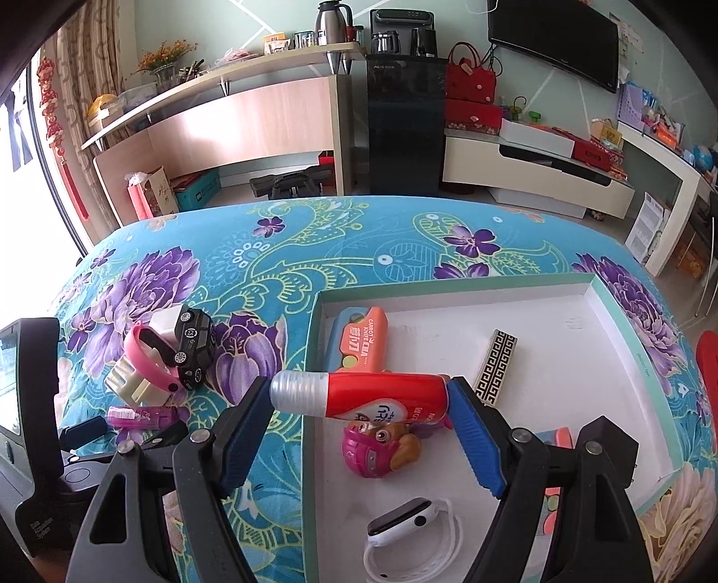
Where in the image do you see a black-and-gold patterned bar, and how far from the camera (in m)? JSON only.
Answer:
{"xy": [496, 368], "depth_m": 0.172}

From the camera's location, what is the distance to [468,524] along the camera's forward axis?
4.63 inches

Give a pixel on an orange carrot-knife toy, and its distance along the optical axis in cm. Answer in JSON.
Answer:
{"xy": [359, 341], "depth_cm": 19.1}

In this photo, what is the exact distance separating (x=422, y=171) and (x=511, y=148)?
1.510ft

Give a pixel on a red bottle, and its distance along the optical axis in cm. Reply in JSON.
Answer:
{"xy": [381, 394], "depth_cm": 10.5}

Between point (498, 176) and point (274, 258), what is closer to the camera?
point (274, 258)

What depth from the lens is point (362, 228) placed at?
312mm

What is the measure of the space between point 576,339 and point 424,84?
109.3 centimetres

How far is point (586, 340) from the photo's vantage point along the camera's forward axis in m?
0.194

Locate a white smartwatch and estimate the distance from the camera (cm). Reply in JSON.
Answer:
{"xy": [404, 524], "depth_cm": 10.0}

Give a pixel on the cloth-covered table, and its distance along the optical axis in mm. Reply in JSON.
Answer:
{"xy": [314, 242], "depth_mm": 301}

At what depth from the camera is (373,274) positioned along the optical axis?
26.6 cm

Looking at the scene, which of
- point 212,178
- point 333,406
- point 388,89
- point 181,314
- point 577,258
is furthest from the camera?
point 212,178

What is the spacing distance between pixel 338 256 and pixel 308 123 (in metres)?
1.193

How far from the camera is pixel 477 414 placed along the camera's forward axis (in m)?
0.082

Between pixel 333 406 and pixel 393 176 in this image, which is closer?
pixel 333 406

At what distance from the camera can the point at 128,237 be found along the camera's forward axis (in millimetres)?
375

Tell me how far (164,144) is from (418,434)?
1.835 m

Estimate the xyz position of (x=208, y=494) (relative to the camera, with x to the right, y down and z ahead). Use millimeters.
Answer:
(-36, 45, 48)

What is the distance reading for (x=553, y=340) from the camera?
199 mm

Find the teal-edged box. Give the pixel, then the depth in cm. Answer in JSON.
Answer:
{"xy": [448, 286], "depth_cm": 21.9}

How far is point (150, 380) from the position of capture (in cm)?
15.5

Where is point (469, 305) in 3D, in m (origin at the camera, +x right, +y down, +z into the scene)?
(0.100, -0.003, 0.231)
